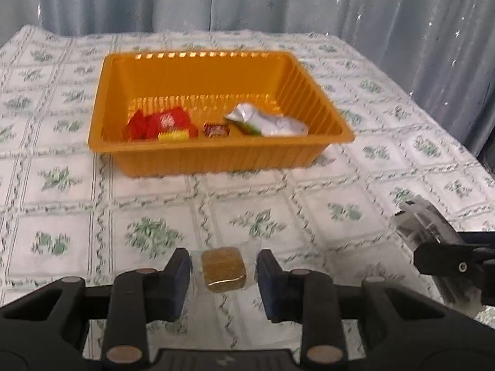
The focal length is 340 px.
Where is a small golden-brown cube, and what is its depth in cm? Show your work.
Pixel: (224, 271)
Endpoints: (220, 247), (228, 291)
Size in pixels = sqrt((228 - 220)**2 + (291 - 247)**2) = 45 px
Real size ~ 2.1 cm
Depth = focal length * real size / size in pixels = 340 * 2.1 / 45 = 15.9 cm
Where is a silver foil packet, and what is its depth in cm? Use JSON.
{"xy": [266, 119], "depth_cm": 41.3}
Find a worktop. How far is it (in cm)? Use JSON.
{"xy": [4, 222], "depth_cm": 29.7}
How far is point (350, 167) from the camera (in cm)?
41.3
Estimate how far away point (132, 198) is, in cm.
34.4
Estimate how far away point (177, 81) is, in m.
0.472
